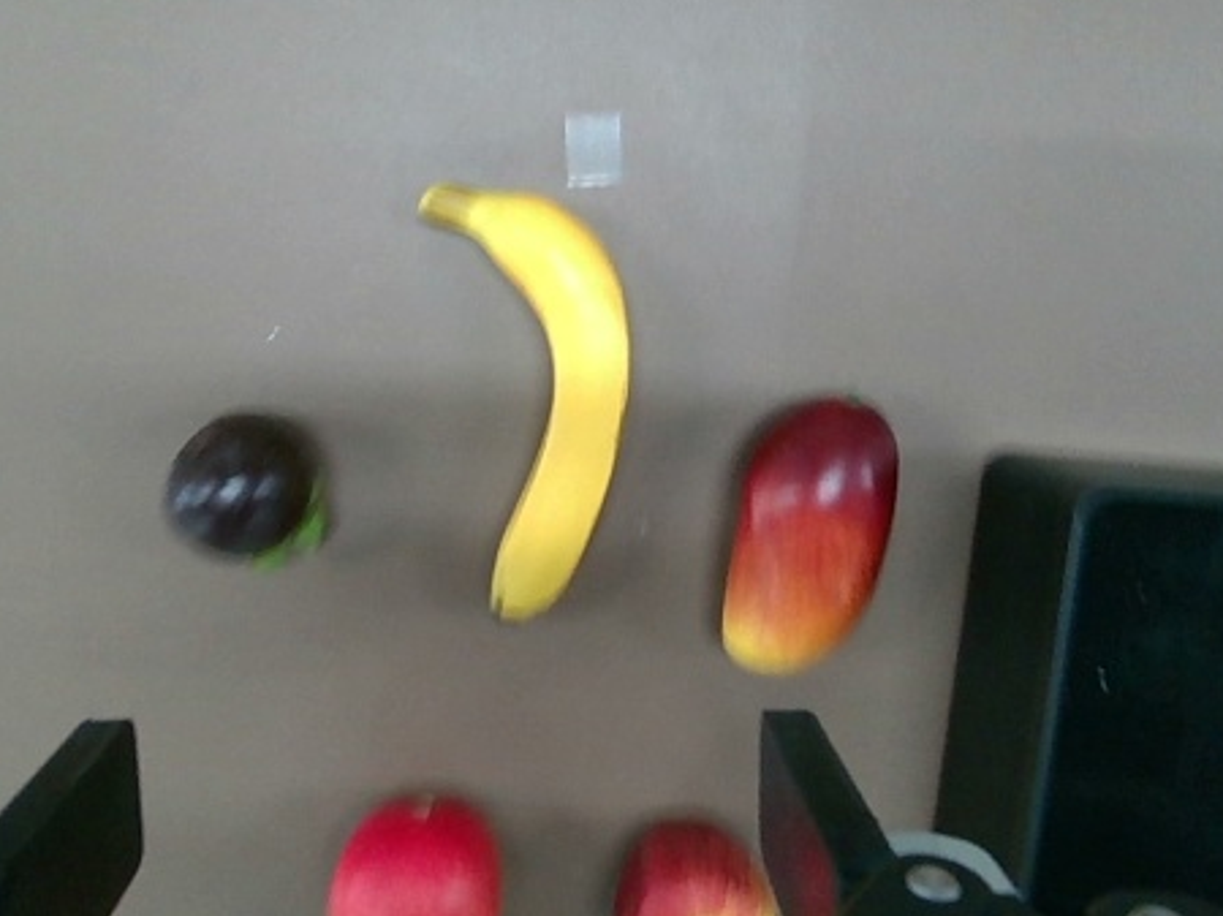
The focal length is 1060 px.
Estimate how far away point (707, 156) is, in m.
0.46
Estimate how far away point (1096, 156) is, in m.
0.46
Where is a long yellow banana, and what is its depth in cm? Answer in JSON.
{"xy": [542, 245], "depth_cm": 43.2}
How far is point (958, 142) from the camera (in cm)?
45.7
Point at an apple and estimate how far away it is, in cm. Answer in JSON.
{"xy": [414, 901], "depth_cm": 43.7}
